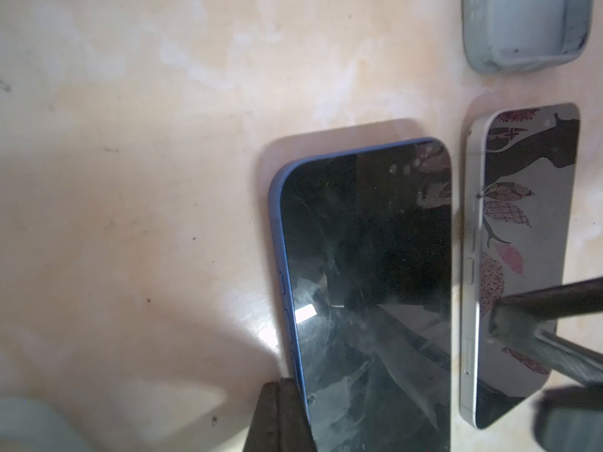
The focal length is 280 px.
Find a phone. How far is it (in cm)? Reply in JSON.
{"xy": [521, 143], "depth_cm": 12.4}
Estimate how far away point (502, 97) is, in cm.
12.6
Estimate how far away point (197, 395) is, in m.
0.088
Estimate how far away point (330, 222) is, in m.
0.091
